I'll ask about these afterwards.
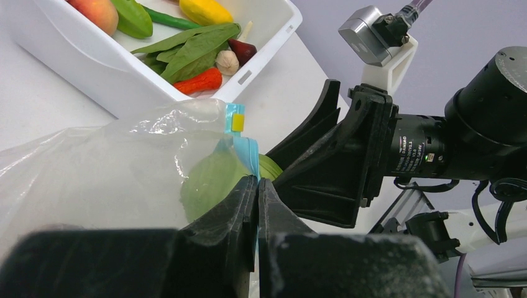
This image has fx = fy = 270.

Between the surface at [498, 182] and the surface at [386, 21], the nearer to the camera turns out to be the surface at [386, 21].
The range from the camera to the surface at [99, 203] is 31.4cm.
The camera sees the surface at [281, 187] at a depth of 21.0cm.
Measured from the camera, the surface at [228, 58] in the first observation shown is 53.9cm away.
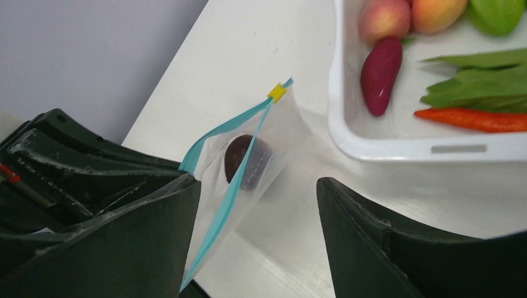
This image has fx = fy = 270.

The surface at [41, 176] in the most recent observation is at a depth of 18.6cm.
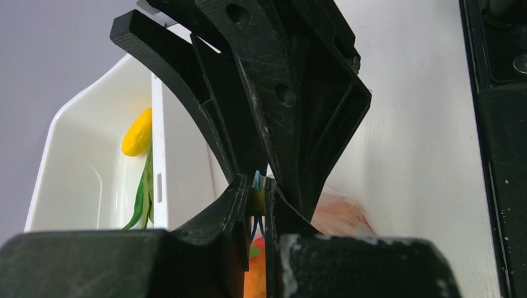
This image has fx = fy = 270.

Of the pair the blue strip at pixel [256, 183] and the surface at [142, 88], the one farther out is the surface at [142, 88].
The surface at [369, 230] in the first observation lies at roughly 58.5cm from the camera.
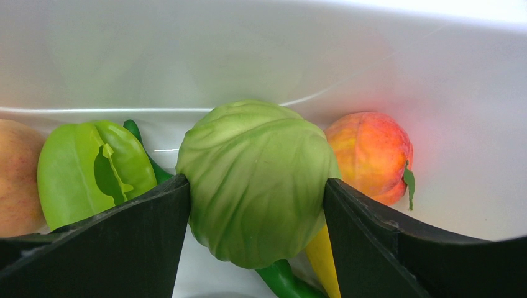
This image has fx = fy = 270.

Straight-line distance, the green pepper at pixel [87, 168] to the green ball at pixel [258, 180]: 8.9cm.
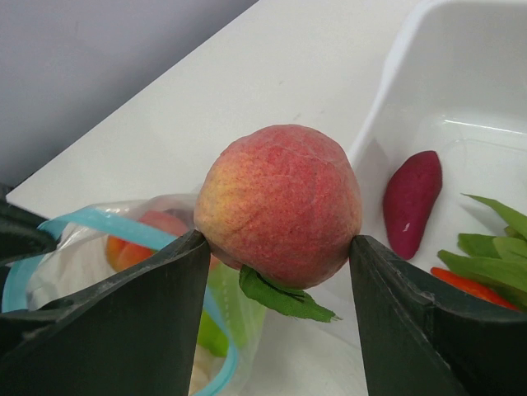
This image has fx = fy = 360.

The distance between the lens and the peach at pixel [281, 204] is 12.6cm.
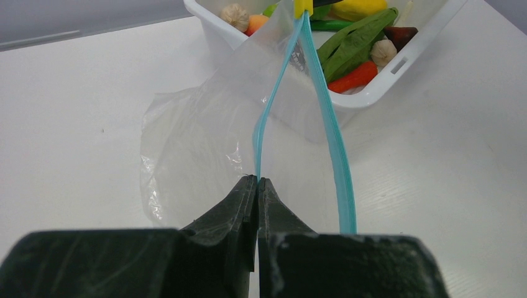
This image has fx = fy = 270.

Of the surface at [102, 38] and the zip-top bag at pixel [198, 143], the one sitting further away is the surface at [102, 38].
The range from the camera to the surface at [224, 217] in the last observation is 8.9cm.
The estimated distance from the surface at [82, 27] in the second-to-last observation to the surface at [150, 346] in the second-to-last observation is 61.5cm.
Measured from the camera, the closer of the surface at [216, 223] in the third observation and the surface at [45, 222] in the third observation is the surface at [216, 223] in the third observation.
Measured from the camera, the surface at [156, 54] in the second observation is 66.2cm away.
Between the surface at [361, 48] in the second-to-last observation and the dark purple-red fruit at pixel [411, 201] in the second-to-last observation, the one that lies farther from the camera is the surface at [361, 48] in the second-to-last observation.
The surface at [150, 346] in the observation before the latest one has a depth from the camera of 8.8cm.
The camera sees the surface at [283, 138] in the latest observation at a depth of 42.8cm.
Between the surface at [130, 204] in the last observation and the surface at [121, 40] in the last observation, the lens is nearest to the surface at [130, 204] in the last observation.
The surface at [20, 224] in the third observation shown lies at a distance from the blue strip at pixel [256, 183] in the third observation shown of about 63.9cm.
